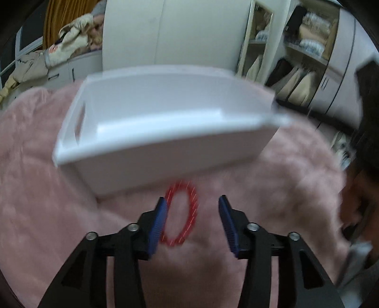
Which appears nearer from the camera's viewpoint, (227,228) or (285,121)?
(227,228)

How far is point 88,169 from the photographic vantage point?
0.12 m

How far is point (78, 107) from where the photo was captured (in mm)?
128

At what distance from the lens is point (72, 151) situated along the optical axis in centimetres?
8.3

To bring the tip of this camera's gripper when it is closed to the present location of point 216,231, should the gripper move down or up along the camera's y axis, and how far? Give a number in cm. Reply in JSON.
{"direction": "down", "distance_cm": 4.8}

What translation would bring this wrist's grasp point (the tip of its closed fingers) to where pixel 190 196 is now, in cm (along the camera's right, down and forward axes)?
(-0.1, 0.8, 5.5)

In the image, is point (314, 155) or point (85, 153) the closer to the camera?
point (85, 153)

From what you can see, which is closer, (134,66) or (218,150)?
(218,150)

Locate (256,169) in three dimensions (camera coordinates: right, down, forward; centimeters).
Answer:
(11.0, 0.9, 22.8)

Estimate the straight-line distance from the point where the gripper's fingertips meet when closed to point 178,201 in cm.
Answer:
5.4

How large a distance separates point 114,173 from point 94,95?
0.527 feet

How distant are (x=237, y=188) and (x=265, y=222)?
0.221ft

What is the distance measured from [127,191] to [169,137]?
0.10 m

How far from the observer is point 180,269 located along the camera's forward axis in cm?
12.4

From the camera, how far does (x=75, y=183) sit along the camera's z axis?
0.352 feet

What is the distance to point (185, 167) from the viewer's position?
184mm

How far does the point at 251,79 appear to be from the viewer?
171.4cm

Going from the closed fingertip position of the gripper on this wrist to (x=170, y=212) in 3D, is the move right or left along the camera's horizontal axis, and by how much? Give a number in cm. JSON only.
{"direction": "left", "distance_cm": 2.5}

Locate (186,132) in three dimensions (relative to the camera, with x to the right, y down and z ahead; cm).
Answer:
(-0.4, -2.6, 11.9)

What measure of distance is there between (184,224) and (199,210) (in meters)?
0.03

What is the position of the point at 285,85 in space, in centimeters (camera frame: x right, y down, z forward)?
(113.7, -94.9, 129.7)

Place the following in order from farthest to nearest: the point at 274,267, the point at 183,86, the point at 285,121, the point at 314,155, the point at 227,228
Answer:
the point at 314,155 → the point at 183,86 → the point at 285,121 → the point at 274,267 → the point at 227,228

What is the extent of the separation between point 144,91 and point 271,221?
0.30m

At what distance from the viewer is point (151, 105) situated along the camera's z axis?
259 millimetres

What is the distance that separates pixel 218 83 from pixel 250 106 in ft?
0.29

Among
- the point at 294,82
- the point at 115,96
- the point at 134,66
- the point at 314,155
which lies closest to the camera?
the point at 115,96

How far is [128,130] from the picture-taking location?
0.811 ft
